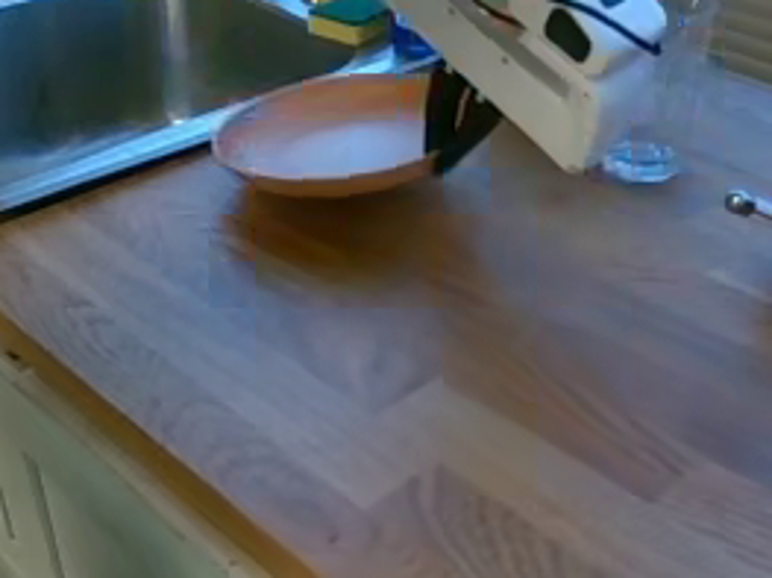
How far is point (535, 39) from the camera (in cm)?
64.3
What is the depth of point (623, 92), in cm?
64.5
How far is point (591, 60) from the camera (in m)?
0.618
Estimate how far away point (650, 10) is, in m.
0.640
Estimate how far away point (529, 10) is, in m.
0.624
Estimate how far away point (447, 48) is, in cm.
71.0
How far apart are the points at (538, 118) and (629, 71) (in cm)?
6.4
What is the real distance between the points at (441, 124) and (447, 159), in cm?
2.5
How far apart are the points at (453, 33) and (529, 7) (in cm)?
8.8
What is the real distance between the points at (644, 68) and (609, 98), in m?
0.035
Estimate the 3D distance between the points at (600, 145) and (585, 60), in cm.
5.9
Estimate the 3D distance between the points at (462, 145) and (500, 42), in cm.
9.2
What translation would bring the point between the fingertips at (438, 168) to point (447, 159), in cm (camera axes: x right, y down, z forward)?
0.6, -0.4, -2.8
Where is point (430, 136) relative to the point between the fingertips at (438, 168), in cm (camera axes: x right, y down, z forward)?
-0.6, -1.9, -2.6
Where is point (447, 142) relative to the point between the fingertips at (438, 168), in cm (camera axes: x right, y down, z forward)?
0.6, -1.4, -3.6
